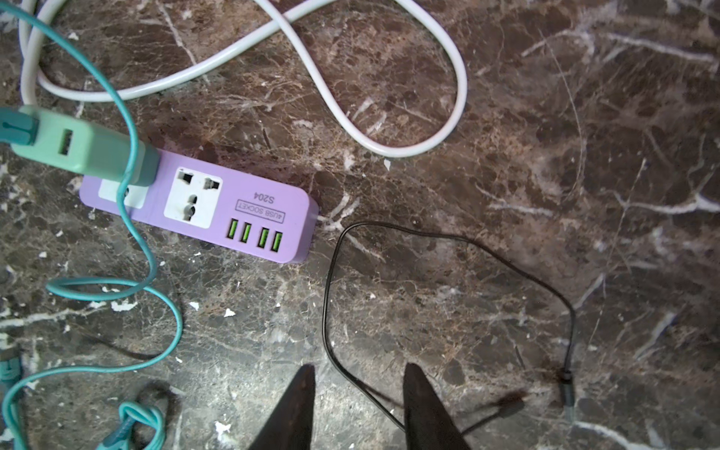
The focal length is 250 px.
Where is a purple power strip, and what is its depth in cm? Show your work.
Location: (256, 207)
Edge pixels: (212, 242), (233, 170)
Span in pixels = √((233 − 212)² + (242 − 170)²) = 75 px
Real span ≈ 4.8 cm
Distance from the camera = focal length × real span / span in pixels = 250 × 4.8 / 75 = 16.0 cm
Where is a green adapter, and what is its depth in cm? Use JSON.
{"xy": [93, 143], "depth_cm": 13.0}
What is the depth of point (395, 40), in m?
0.207
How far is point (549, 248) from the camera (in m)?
0.192
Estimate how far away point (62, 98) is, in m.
0.214
